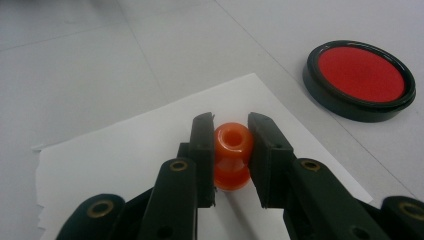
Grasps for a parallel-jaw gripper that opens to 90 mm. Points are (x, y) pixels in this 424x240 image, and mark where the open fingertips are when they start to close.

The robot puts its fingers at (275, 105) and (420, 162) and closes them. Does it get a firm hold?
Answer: No

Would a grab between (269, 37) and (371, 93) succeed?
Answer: No

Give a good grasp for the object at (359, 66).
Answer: [[296, 54], [420, 116]]

